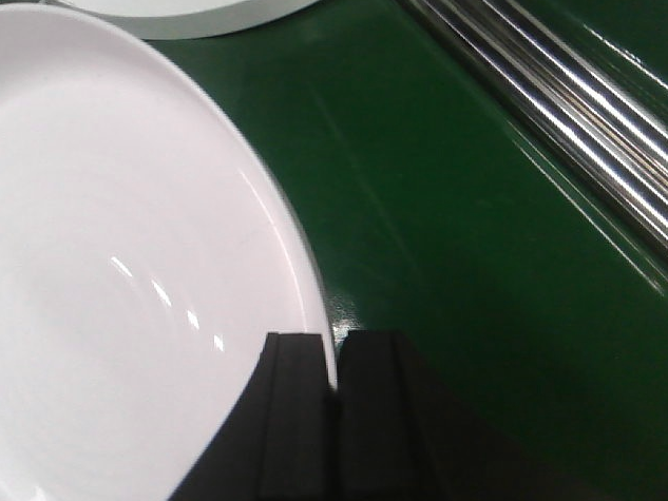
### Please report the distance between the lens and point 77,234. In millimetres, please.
It's about 156 mm away.

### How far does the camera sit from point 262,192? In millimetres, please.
It's roughly 132 mm from the lens.

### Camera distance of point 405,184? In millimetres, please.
It's about 404 mm away.

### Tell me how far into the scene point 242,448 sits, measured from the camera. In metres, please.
0.077 m.

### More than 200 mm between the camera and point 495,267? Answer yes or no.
Yes

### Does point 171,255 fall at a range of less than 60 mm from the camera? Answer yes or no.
No

